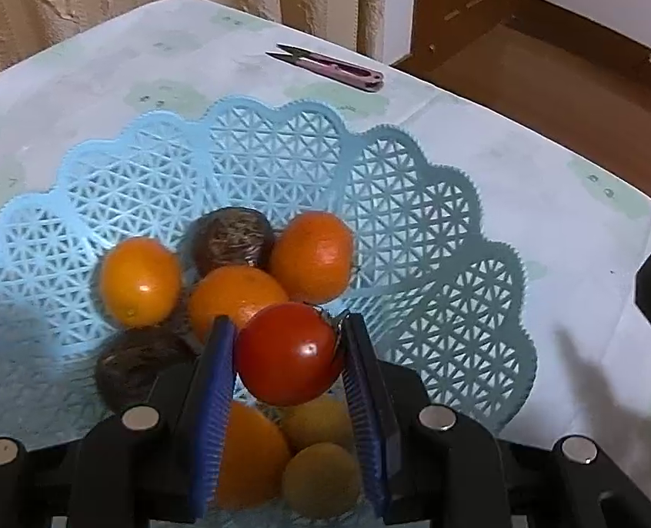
- the spot at pixel (237,111) depth estimate: 21.9 cm.
- camera-to-spot at pixel (367,186) distance: 21.5 cm.
- depth of the spot at pixel (388,430): 7.8 cm.
- lens-to-spot at pixel (104,287) distance: 18.2 cm.
- estimated depth of the spot at pixel (408,287): 19.9 cm.
- the spot at pixel (485,70) observed depth: 175.1 cm.
- measured depth of the spot at pixel (555,4): 186.3 cm.
